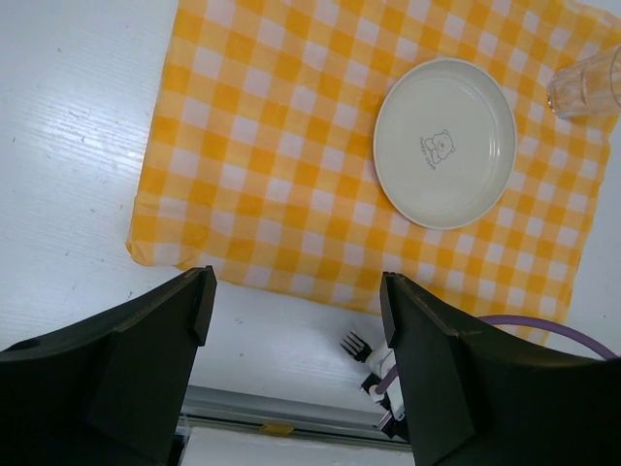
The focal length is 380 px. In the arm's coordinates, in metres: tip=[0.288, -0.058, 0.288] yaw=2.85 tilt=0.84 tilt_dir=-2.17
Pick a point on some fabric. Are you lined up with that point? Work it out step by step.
Fabric: at (259, 188)
Where the gripper would land if it went straight down: (227, 229)
Error right in the image ≈ 0.035 m
Error up in the image ≈ 0.043 m
Image right, in the arm's axes = (cos(yaw), sin(yaw)) = (cos(2.85), sin(2.85)) = (-0.958, 0.287)
Image up, in the arm's axes = (-sin(yaw), cos(yaw)) = (-0.287, -0.958)
Move = error right * image right + error up * image up = 0.035 * (-0.958, 0.287) + 0.043 * (-0.287, -0.958) = (-0.046, -0.031) m
Target = tip + move = (0.288, -0.058) + (-0.046, -0.031) = (0.242, -0.089) m
Distance to move = sqrt((-0.046)^2 + (-0.031)^2) = 0.055 m
Lined up (within 0.02 m)? 0.055 >= 0.02, so no
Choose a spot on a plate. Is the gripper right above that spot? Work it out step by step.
Plate: at (444, 138)
Where the gripper would land if it went straight down: (227, 229)
Error right in the image ≈ 0.263 m
Error up in the image ≈ 0.107 m
Image right, in the arm's axes = (cos(yaw), sin(yaw)) = (cos(2.85), sin(2.85)) = (-0.958, 0.287)
Image up, in the arm's axes = (-sin(yaw), cos(yaw)) = (-0.287, -0.958)
Move = error right * image right + error up * image up = 0.263 * (-0.958, 0.287) + 0.107 * (-0.287, -0.958) = (-0.283, -0.027) m
Target = tip + move = (0.288, -0.058) + (-0.283, -0.027) = (0.005, -0.085) m
Distance to move = sqrt((-0.283)^2 + (-0.027)^2) = 0.284 m
Lined up (within 0.02 m)? 0.284 >= 0.02, so no
